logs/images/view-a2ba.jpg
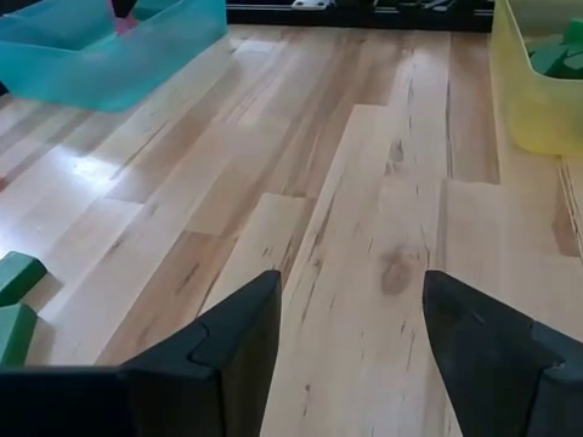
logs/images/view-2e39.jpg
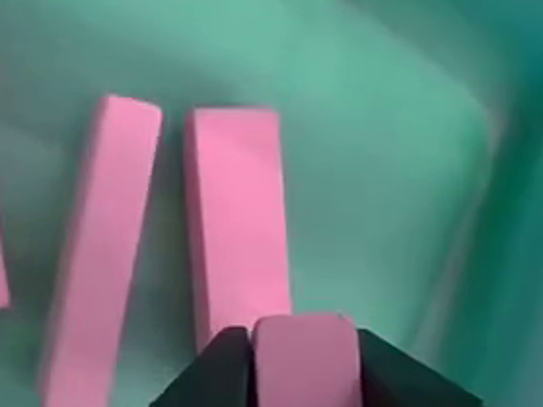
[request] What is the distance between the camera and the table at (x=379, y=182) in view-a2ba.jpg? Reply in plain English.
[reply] 303 millimeters or so.
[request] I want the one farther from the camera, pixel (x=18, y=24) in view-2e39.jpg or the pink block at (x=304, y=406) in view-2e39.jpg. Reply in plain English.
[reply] Pixel (x=18, y=24) in view-2e39.jpg is more distant.
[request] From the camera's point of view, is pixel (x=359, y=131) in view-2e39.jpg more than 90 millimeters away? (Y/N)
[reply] Y
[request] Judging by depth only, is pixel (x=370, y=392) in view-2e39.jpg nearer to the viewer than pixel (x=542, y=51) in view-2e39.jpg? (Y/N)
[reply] Y
